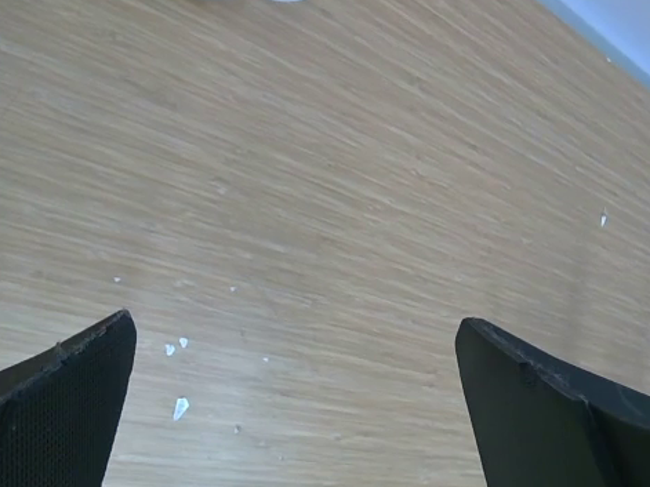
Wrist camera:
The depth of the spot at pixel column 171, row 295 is thirty-seven centimetres.
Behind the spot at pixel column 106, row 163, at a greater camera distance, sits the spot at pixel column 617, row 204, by thirty-one centimetres.
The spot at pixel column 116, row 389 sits thirteen centimetres from the camera.
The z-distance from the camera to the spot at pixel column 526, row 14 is fifty-eight centimetres.
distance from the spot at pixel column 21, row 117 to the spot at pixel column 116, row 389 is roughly twenty-six centimetres
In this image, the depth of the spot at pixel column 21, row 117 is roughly thirty-two centimetres.
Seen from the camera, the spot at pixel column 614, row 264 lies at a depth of sixty-five centimetres.
